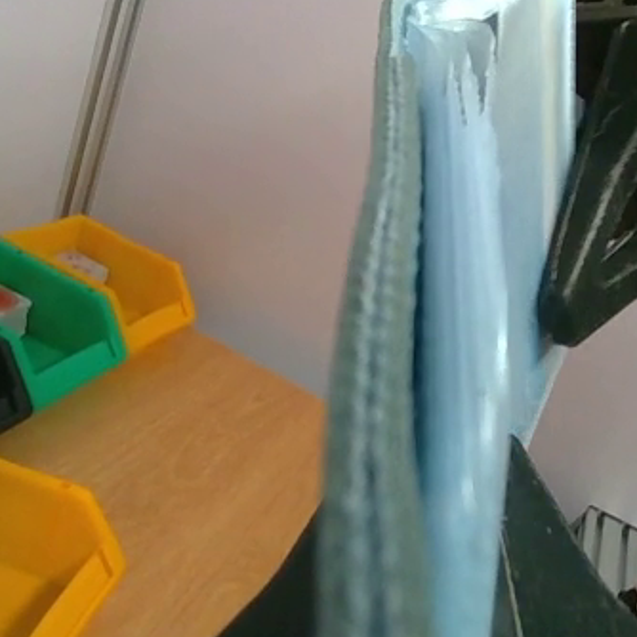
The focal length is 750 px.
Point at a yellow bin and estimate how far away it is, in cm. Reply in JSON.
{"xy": [143, 287], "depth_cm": 84.8}
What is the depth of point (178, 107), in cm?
88.2
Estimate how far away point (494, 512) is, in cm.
6.9
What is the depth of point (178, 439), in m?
0.70
